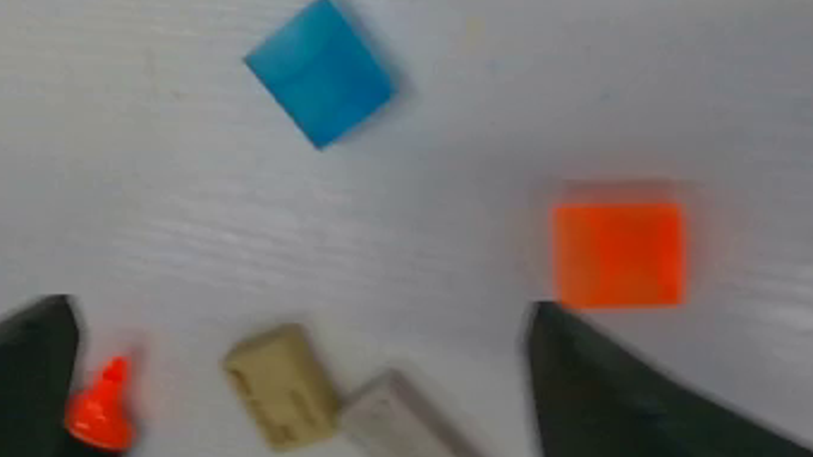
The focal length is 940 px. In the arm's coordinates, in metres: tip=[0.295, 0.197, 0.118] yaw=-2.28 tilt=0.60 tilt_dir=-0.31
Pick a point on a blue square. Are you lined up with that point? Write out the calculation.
Blue square: at (316, 63)
Spot straight below the gripper: (414, 158)
Error right in the image: about -0.023 m
Error up in the image: about 0.025 m
Image right, in the arm's axes = (cos(yaw), sin(yaw)) = (cos(-2.28), sin(-2.28)) = (-0.651, -0.759)
Image up, in the arm's axes = (-sin(yaw), cos(yaw)) = (0.759, -0.651)
Move = error right * image right + error up * image up = -0.023 * (-0.651, -0.759) + 0.025 * (0.759, -0.651) = (0.034, 0.001) m
Goal = tip + move = (0.295, 0.197) + (0.034, 0.001) = (0.329, 0.198) m
Distance to move = sqrt(0.034^2 + 0.001^2) = 0.034 m
Lined up (within 0.02 m)? 0.034 >= 0.02, so no
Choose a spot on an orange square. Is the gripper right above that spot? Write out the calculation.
Orange square: at (618, 254)
Spot straight below the gripper: (414, 158)
Error right in the image: about 0.053 m
Error up in the image: about -0.018 m
Image right, in the arm's axes = (cos(yaw), sin(yaw)) = (cos(-2.28), sin(-2.28)) = (-0.651, -0.759)
Image up, in the arm's axes = (-sin(yaw), cos(yaw)) = (0.759, -0.651)
Move = error right * image right + error up * image up = 0.053 * (-0.651, -0.759) + (-0.018) * (0.759, -0.651) = (-0.048, -0.029) m
Goal = tip + move = (0.295, 0.197) + (-0.048, -0.029) = (0.247, 0.168) m
Distance to move = sqrt((-0.048)^2 + (-0.029)^2) = 0.056 m
Lined up (within 0.02 m)? 0.056 >= 0.02, so no
